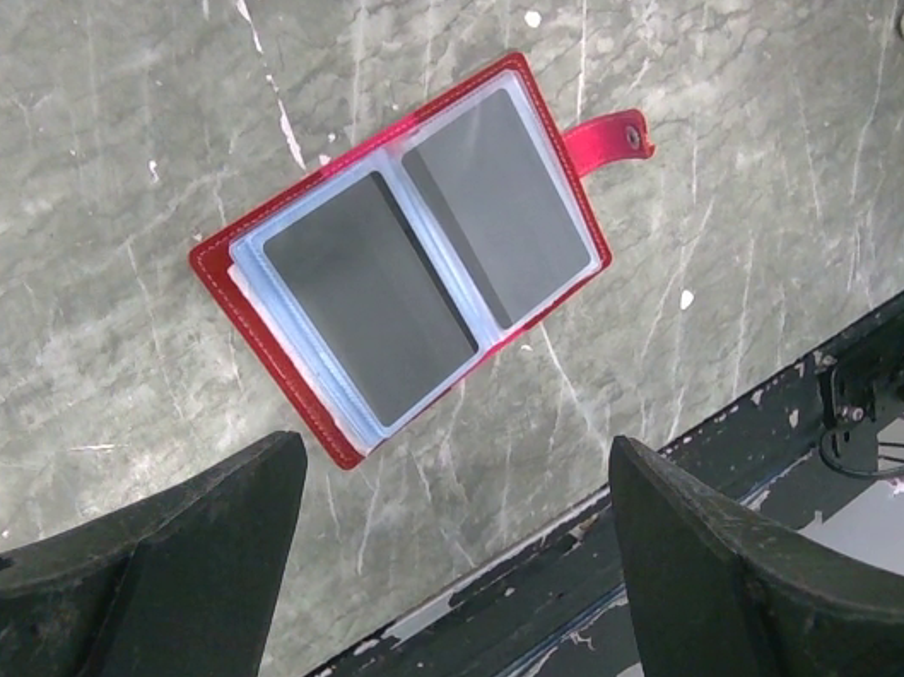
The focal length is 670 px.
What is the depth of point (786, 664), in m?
0.062
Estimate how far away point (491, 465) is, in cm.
31.2
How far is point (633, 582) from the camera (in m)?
0.127
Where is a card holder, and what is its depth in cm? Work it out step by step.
Location: (417, 252)
Opposite edges: (352, 152), (481, 359)
Apparent size = √((481 − 352)² + (359 − 152)²) = 244 px
Physical size ≈ 9.8 cm
Distance from the camera = focal length × physical size ÷ apparent size = 670 × 9.8 ÷ 244 = 26.9 cm
